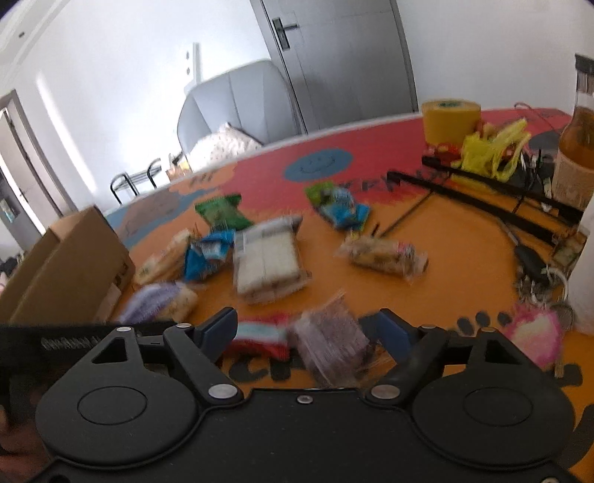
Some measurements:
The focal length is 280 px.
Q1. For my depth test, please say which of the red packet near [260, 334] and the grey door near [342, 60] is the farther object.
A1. The grey door

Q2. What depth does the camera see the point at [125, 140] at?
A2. 1.868 metres

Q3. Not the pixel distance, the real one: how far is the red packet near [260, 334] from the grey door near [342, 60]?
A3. 1.829 metres

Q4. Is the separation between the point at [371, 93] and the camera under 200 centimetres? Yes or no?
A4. Yes

